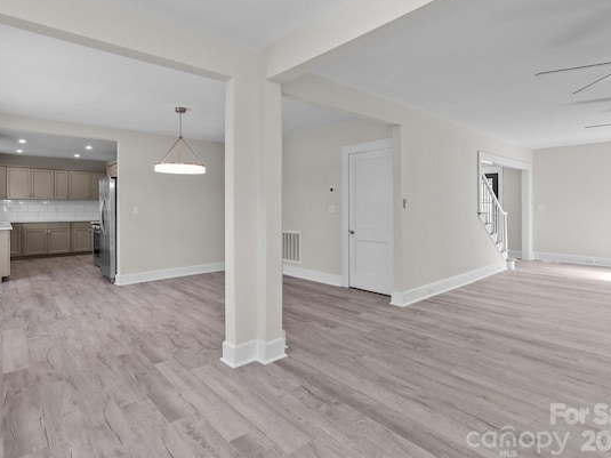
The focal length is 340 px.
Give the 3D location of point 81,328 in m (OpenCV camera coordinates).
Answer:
(-2.32, 1.03, 3.55)

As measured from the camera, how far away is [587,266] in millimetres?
7020

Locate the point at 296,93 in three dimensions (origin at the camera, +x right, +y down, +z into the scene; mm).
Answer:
(-82, -1207, 3042)

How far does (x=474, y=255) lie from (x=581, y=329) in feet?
7.80

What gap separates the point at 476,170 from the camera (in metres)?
5.78

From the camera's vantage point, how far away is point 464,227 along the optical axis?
5.53m

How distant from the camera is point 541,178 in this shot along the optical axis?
25.2ft

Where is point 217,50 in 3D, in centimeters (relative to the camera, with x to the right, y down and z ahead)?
(-66, -135, 258)

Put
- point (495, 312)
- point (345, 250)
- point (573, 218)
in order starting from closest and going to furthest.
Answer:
point (495, 312) < point (345, 250) < point (573, 218)

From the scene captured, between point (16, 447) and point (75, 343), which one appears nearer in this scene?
point (16, 447)

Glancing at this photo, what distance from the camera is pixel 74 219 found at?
349 inches

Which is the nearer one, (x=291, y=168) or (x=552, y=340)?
(x=552, y=340)

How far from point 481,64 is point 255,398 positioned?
131 inches

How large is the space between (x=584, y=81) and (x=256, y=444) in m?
4.43

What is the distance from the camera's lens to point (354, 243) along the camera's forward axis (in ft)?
17.0

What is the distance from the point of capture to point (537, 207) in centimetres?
779

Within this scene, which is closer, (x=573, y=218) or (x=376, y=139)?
(x=376, y=139)

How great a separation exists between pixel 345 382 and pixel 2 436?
202 centimetres

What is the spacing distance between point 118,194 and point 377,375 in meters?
4.87

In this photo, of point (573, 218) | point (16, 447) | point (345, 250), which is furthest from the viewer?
point (573, 218)

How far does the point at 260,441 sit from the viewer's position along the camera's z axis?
1.84m

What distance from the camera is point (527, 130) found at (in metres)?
5.82

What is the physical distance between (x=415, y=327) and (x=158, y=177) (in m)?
4.81
